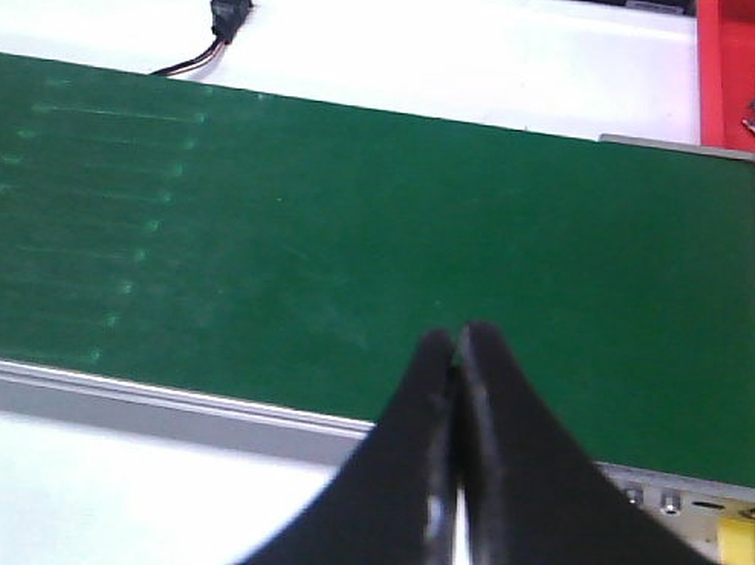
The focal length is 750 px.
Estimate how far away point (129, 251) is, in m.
0.31
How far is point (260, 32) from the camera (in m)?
0.49
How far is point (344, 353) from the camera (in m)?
0.29
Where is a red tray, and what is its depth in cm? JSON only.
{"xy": [754, 6], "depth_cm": 49.0}
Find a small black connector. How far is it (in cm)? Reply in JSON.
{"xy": [231, 3], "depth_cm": 48.1}
